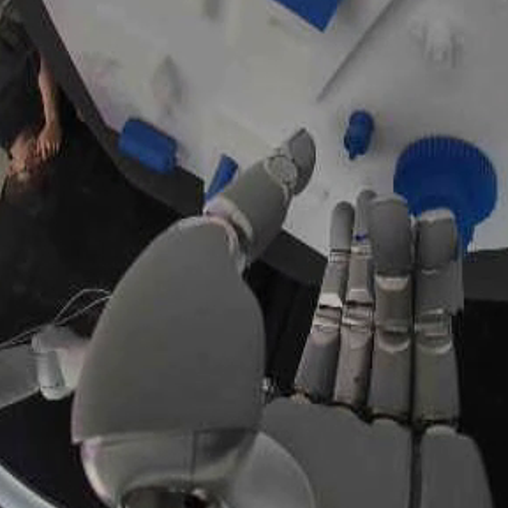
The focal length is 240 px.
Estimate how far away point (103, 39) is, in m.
0.118
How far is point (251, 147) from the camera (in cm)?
18.5
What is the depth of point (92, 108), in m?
0.253
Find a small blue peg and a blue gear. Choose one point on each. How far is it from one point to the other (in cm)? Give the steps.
Small blue peg: pixel (360, 131), depth ~ 11.4 cm
Blue gear: pixel (440, 180), depth ~ 10.7 cm
Difference in the image plane ~ 4.6 cm
Depth difference = 11.4 - 10.7 = 0.7 cm
Distance = sqrt(difference in the image plane**2 + depth difference**2) = sqrt(4.6**2 + 0.7**2) = 4.7 cm
